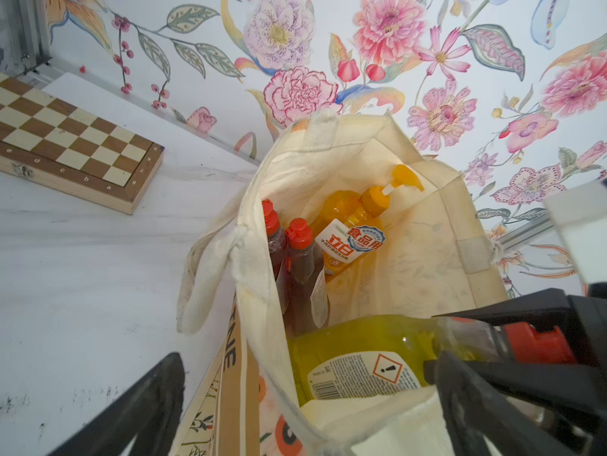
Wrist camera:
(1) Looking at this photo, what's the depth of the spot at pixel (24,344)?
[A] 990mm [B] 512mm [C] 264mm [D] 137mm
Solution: [C]
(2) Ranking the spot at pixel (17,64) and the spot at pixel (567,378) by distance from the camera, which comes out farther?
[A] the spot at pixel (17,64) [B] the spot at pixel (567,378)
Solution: [A]
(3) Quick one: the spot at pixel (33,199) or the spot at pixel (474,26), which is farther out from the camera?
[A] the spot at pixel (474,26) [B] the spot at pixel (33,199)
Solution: [A]
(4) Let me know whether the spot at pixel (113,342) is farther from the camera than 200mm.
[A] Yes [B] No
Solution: [A]
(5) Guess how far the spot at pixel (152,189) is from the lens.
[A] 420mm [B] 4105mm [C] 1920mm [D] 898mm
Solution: [A]
